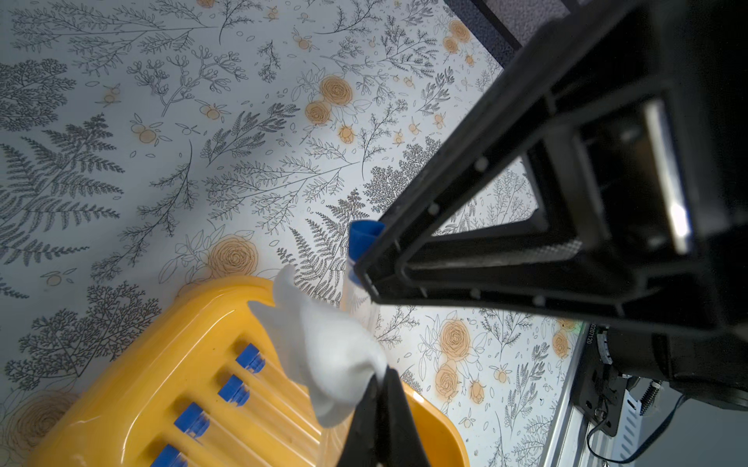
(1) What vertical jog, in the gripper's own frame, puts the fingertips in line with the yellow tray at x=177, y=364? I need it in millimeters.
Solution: You'd move 84 mm down.
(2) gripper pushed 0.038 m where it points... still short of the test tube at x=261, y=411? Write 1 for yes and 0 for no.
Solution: 1
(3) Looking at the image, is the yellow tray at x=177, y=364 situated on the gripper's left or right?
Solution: My answer: left.
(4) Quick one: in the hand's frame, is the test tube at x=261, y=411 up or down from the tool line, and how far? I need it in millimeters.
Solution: You'd move 125 mm down.
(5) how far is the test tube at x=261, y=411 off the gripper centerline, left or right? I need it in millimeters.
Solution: 93 mm left, approximately.
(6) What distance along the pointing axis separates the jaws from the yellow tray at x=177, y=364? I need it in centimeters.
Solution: 7.2 cm forward.
